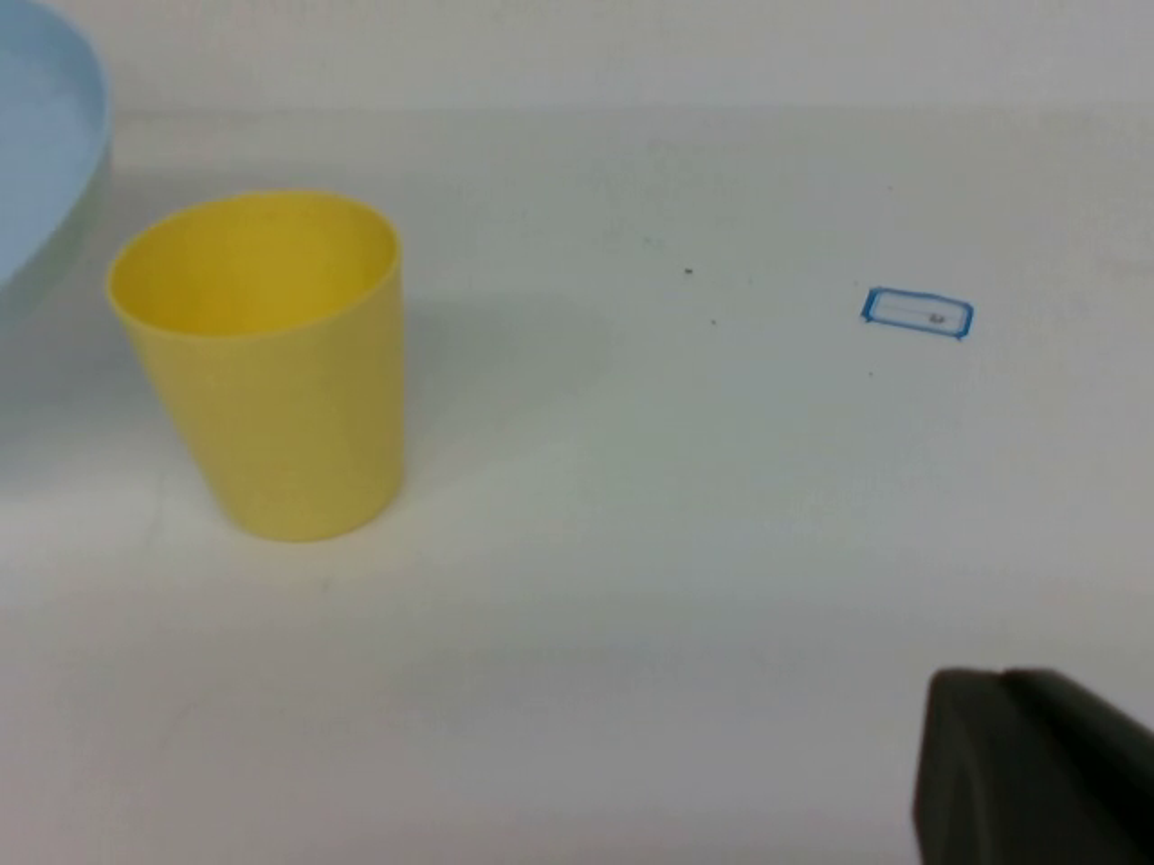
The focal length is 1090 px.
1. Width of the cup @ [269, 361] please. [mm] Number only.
67
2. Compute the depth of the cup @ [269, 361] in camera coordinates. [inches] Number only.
10.6
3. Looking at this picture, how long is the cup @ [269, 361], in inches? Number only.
4.0
